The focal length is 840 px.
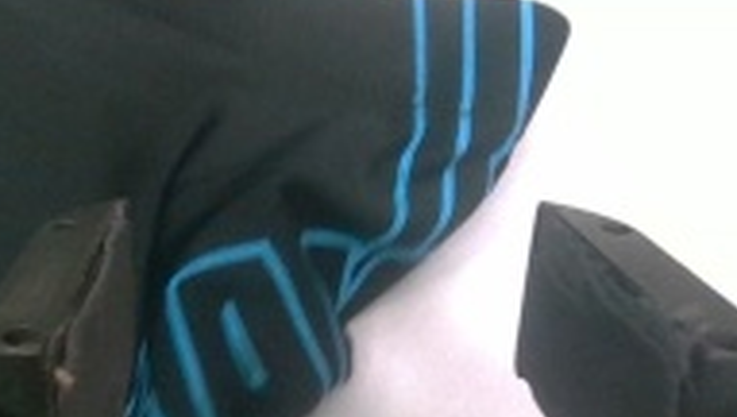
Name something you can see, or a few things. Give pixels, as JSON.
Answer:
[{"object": "blue-trimmed band", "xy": [337, 283]}]

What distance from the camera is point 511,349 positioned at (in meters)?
0.167

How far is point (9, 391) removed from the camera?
66mm

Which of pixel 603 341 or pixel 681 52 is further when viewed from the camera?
pixel 681 52

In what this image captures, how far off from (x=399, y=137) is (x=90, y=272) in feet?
0.351

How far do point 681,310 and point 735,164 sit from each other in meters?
0.134

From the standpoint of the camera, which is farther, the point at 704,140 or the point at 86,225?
the point at 704,140

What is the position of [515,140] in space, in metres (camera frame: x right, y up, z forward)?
(0.031, 0.014, 0.187)

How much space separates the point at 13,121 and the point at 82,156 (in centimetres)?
2.0

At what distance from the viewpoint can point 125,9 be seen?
0.195m

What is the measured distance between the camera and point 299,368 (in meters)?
0.151

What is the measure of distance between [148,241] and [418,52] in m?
0.074

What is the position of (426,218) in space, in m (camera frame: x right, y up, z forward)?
(0.011, -0.002, 0.174)

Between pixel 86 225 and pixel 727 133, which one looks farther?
pixel 727 133

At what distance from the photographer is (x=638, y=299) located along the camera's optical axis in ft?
0.263

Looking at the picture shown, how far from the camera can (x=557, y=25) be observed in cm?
20.0

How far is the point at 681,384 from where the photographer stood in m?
0.073

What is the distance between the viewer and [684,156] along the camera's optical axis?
19.7 cm
